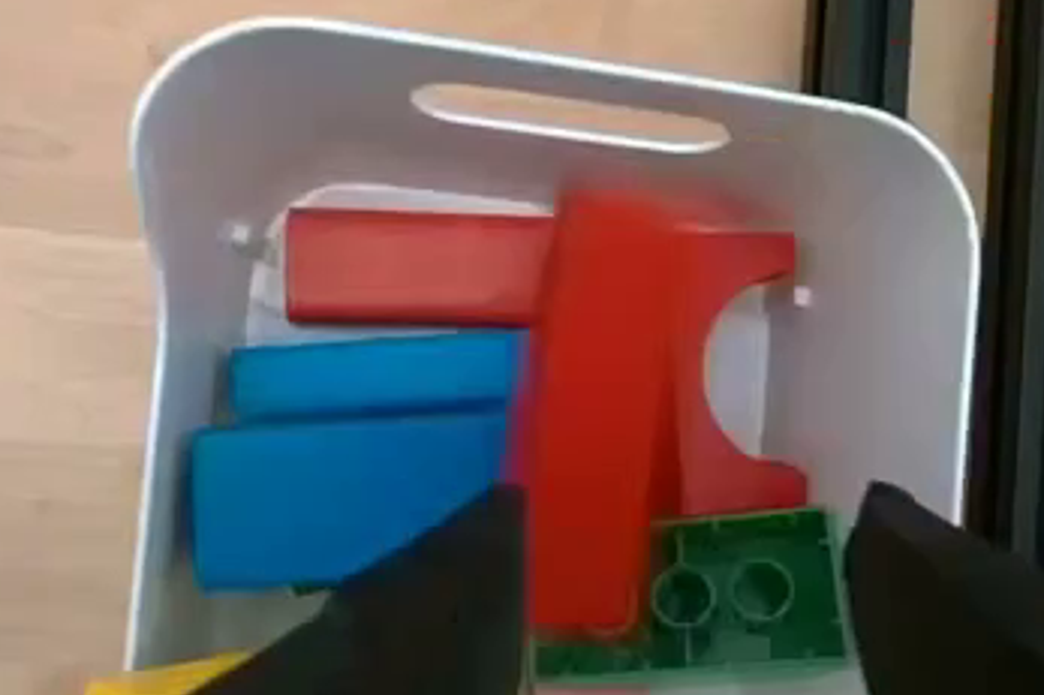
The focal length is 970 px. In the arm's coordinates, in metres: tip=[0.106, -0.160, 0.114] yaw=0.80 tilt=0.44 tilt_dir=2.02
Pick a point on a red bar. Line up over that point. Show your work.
Red bar: pixel (597, 407)
Where the gripper would land: (609, 474)
Gap right in the picture ≈ -0.002 m
Gap up in the picture ≈ 0.011 m
Picture right, in the arm's axes = (cos(yaw), sin(yaw)) = (cos(0.80), sin(0.80)) = (0.697, 0.717)
Picture up, in the arm's axes = (-sin(yaw), cos(yaw)) = (-0.717, 0.697)
Move = gap right × picture right + gap up × picture up = -0.002 × (0.697, 0.717) + 0.011 × (-0.717, 0.697) = (-0.009, 0.006) m
Goal = tip + move = (0.106, -0.160) + (-0.009, 0.006) = (0.097, -0.154) m
Distance to move = √((-0.009)² + 0.006²) = 0.011 m
Already lined up (within 0.02 m)? 0.011 < 0.02, so yes
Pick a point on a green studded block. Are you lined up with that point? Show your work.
Green studded block: pixel (729, 600)
Where the gripper would land: (609, 474)
Gap right in the picture ≈ 0.028 m
Gap up in the picture ≈ -0.027 m
Picture right, in the arm's axes = (cos(yaw), sin(yaw)) = (cos(0.80), sin(0.80)) = (0.697, 0.717)
Picture up, in the arm's axes = (-sin(yaw), cos(yaw)) = (-0.717, 0.697)
Move = gap right × picture right + gap up × picture up = 0.028 × (0.697, 0.717) + (-0.027) × (-0.717, 0.697) = (0.039, 0.001) m
Goal = tip + move = (0.106, -0.160) + (0.039, 0.001) = (0.145, -0.159) m
Distance to move = √(0.039² + 0.001²) = 0.039 m
Lined up (within 0.02 m)? 0.039 ≥ 0.02, so no
